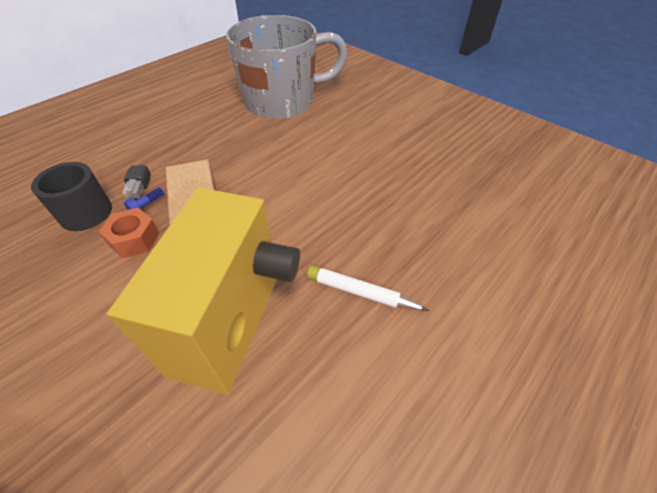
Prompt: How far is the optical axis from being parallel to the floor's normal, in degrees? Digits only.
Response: 40

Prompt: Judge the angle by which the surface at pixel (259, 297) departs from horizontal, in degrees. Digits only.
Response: 90

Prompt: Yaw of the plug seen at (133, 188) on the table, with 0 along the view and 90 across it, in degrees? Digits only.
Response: 5

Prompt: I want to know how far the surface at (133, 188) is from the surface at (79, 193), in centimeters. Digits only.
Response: 4

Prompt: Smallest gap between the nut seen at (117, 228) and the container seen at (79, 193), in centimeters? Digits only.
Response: 2

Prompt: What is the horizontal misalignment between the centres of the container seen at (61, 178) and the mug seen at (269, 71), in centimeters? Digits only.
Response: 23

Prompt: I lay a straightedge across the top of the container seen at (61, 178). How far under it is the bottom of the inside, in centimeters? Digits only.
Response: 3

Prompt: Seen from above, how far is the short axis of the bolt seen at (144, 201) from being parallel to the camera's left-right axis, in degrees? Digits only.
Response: 40

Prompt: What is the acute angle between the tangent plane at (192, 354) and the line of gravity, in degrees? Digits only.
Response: 0

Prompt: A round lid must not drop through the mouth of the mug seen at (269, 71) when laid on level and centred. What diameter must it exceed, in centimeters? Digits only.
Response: 8

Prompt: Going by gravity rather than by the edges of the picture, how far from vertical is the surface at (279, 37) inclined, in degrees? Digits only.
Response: 3

